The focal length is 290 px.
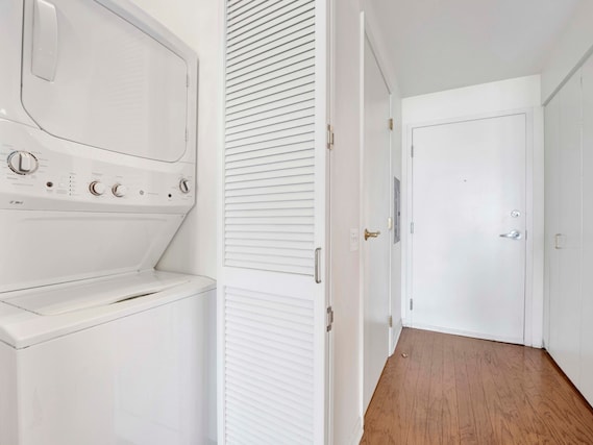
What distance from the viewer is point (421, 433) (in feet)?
5.27

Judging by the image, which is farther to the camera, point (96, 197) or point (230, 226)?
point (230, 226)

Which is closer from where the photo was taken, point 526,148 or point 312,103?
point 312,103

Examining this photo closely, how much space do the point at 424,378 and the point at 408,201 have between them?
5.56 feet

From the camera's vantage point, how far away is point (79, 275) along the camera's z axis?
43.5 inches

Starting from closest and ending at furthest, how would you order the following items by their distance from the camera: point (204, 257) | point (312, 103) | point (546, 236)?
point (312, 103) < point (204, 257) < point (546, 236)

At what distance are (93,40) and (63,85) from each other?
8.3 inches

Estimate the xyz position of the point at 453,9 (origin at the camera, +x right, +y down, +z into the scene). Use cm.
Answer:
(95, -130, 184)

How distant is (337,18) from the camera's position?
3.68ft

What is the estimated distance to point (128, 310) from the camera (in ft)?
2.94

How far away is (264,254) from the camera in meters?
1.07

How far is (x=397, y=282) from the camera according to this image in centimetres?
277

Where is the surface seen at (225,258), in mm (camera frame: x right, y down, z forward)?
(-287, 146, 1169)

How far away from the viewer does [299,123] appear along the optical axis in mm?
987

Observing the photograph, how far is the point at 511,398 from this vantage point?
6.36ft

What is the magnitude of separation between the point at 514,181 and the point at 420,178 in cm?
78

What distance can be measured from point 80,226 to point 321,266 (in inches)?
33.5

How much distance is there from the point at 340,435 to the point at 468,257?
2.30 meters

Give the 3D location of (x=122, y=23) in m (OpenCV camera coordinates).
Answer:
(-0.64, -0.73, 1.05)

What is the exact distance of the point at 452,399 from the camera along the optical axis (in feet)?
6.26

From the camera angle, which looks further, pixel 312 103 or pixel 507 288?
pixel 507 288

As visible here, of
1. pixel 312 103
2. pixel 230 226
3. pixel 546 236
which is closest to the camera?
pixel 312 103

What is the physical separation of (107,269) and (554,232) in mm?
3035
